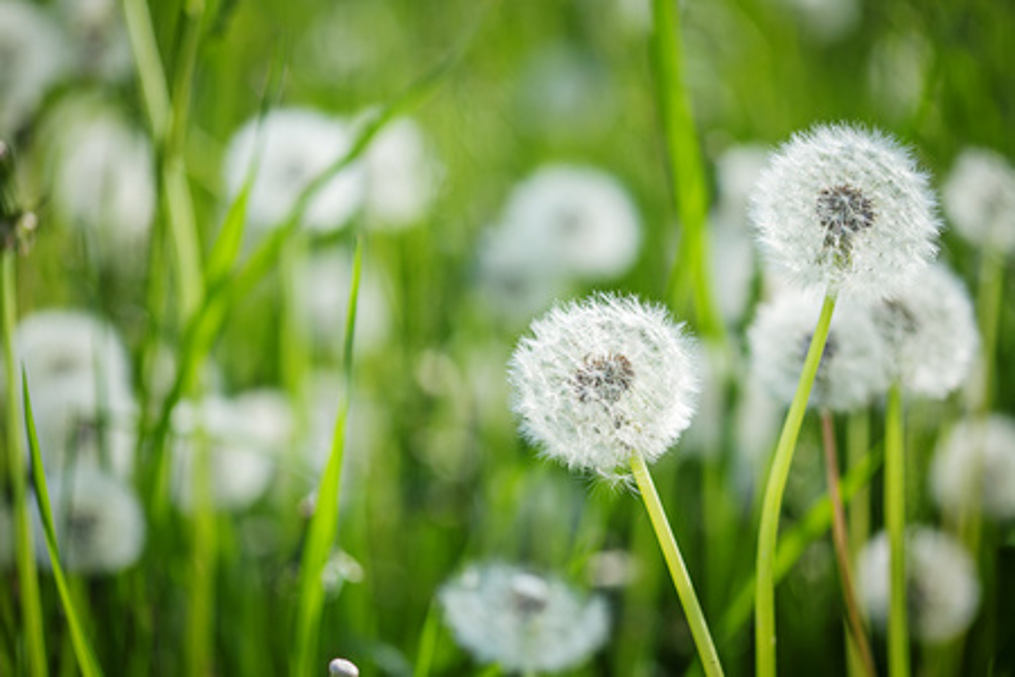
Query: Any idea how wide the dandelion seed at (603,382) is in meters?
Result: Roughly 0.040 m.
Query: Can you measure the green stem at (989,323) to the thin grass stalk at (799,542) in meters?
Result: Roughly 0.123 m.
